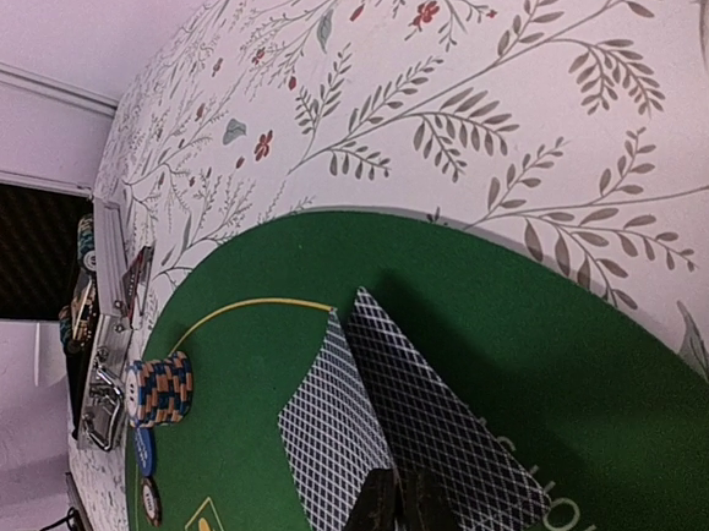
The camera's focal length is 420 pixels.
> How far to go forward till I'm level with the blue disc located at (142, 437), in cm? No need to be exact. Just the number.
12
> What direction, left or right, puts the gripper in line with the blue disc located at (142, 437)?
left
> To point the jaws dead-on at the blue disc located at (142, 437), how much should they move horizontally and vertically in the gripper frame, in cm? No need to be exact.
19 left, then 13 down
